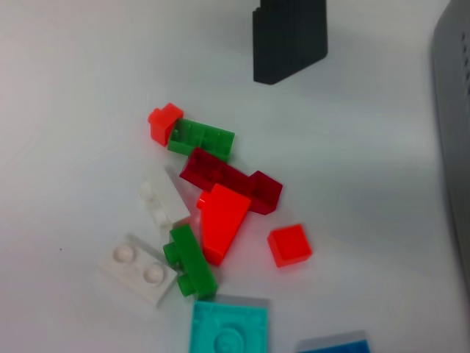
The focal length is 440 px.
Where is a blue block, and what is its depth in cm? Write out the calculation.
Location: (224, 329)
Edge pixels: (192, 327), (267, 327)
Apparent size = 267 − 192 = 75 px
Real size ≈ 3.2 cm
Distance = focal length × real size / apparent size = 440 × 3.2 / 75 = 18.8 cm
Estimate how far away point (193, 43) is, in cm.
27.2
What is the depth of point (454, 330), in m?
0.209
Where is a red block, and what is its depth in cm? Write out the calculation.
Location: (289, 245)
Edge pixels: (272, 251), (307, 239)
Apparent size = √((307 − 272)² + (251 − 239)²) = 37 px
Real size ≈ 1.8 cm
Distance = focal length × real size / apparent size = 440 × 1.8 / 37 = 21.4 cm
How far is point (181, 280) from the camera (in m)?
0.191
